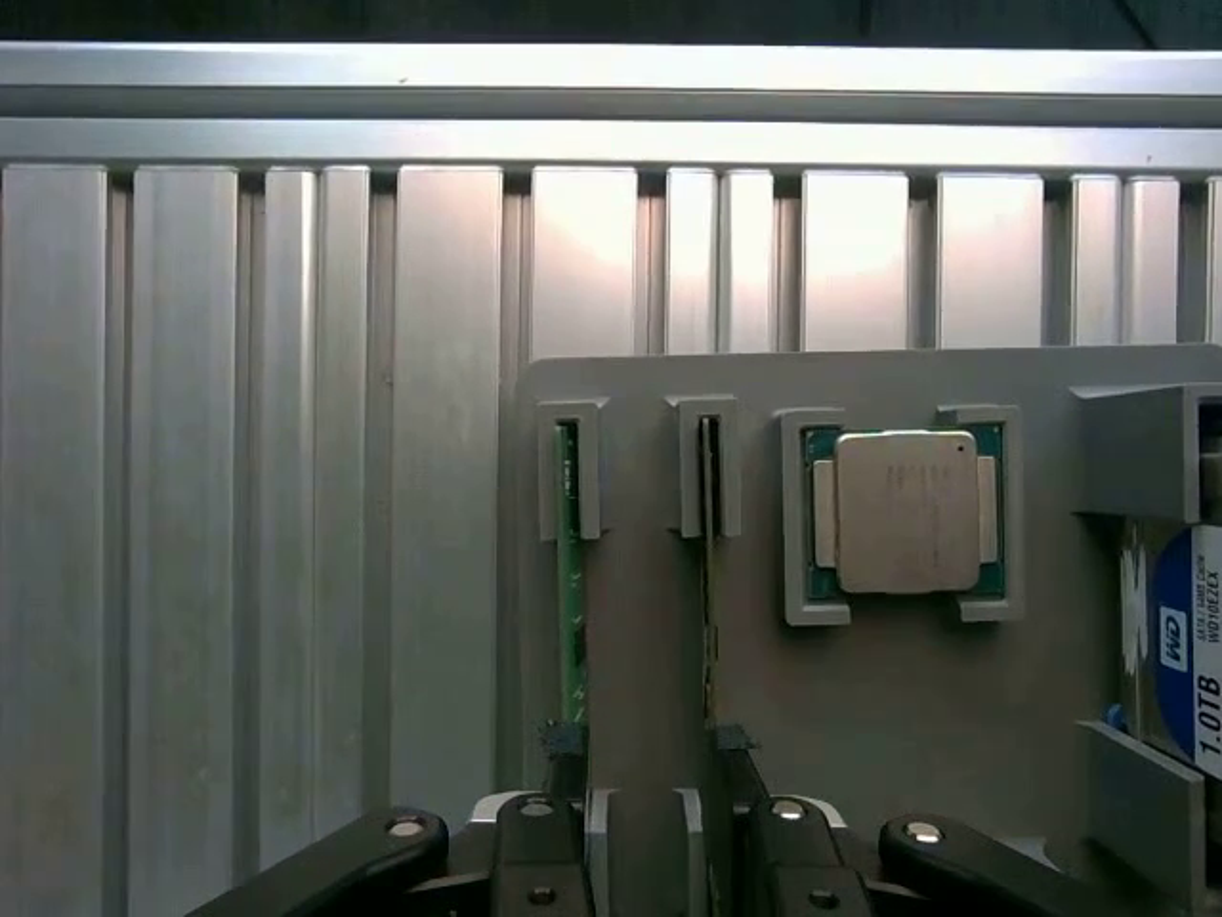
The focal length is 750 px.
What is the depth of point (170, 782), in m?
0.222
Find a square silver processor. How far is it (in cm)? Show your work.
Location: (905, 482)
Endpoints: (907, 432), (907, 593)
Size in the image = 593 − 432 = 161 px
True size ≈ 4.3 cm
Depth = focal length × true size / size in the image = 750 × 4.3 / 161 = 20.0 cm
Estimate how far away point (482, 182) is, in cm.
22.1
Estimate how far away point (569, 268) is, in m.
0.221
